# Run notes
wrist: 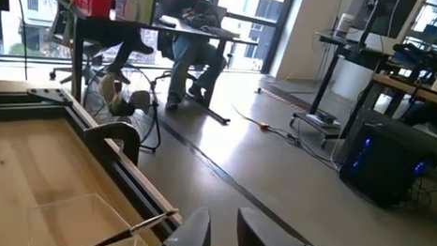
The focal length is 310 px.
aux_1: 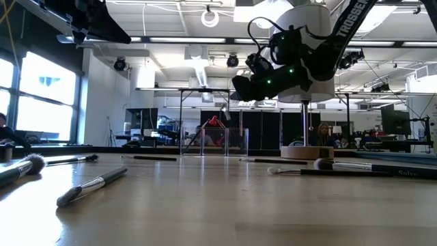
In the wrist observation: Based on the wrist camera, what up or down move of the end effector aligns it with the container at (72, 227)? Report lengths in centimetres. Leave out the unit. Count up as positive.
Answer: -11.4
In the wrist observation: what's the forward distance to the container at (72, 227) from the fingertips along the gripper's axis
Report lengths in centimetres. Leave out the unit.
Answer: 17.7
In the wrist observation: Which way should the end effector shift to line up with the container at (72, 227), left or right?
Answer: left
